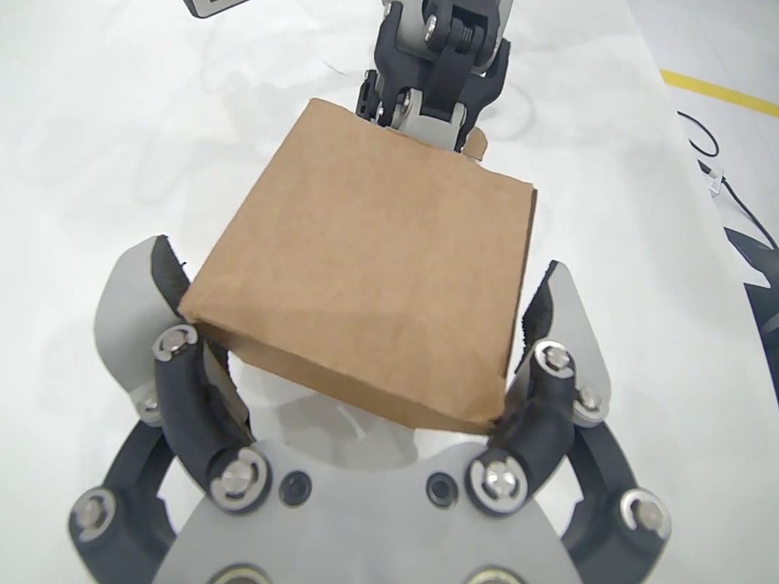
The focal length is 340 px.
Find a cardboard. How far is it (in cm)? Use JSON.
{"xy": [366, 275], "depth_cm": 8.8}
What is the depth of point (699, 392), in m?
0.176
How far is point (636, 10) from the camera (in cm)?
156.7
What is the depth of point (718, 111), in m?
1.281
